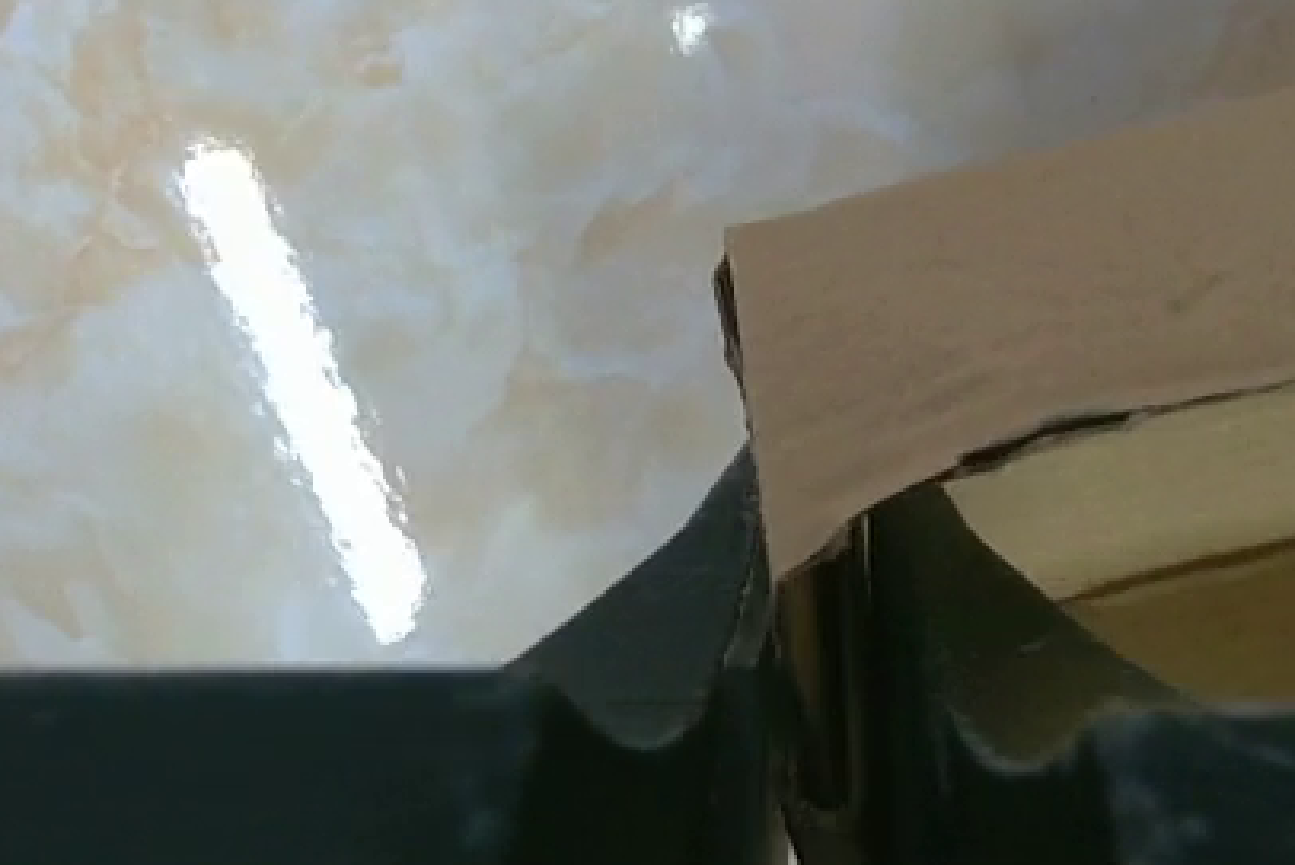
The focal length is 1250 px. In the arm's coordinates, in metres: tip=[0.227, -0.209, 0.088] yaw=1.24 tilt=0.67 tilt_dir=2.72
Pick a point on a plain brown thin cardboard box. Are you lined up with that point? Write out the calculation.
Plain brown thin cardboard box: at (1261, 371)
Spot straight below the gripper: (807, 321)
Offset right in the picture ≈ 0.032 m
Offset up in the picture ≈ 0.023 m (measured in the arm's xy plane; from this camera angle, the point appears below the landing spot)
Picture right, in the arm's axes = (cos(yaw), sin(yaw)) = (cos(1.24), sin(1.24)) = (0.325, 0.946)
Picture up, in the arm's axes = (-sin(yaw), cos(yaw)) = (-0.946, 0.325)
Move = offset right × picture right + offset up × picture up = 0.032 × (0.325, 0.946) + 0.023 × (-0.946, 0.325) = (-0.011, 0.038) m
Goal = tip + move = (0.227, -0.209) + (-0.011, 0.038) = (0.216, -0.171) m
Distance to move = √((-0.011)² + 0.038²) = 0.040 m
Lined up (within 0.02 m)? 0.040 ≥ 0.02, so no
